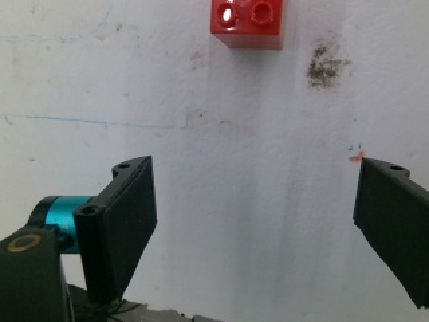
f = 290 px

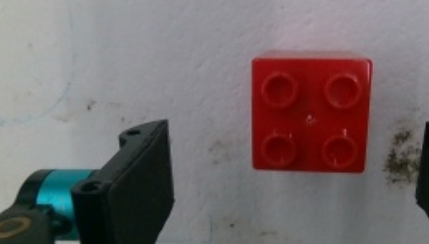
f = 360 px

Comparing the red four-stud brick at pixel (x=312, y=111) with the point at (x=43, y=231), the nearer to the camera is the point at (x=43, y=231).
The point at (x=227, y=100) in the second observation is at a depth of 13.5 centimetres.
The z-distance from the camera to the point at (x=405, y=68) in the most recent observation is 11.9 centimetres.
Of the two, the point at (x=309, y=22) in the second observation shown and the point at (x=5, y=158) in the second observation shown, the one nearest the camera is the point at (x=309, y=22) in the second observation shown.
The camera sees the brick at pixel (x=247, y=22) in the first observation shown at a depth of 12.4 centimetres.
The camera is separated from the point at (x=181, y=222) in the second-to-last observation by 19.5 centimetres.
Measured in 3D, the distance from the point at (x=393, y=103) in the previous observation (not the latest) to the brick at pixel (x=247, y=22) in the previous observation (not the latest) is 9.0 centimetres.
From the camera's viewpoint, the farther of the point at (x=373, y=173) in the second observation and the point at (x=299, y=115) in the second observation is the point at (x=373, y=173) in the second observation.
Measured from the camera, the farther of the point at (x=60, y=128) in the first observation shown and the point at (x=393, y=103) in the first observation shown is the point at (x=60, y=128) in the first observation shown.
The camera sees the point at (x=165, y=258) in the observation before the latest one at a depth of 20.4 centimetres.
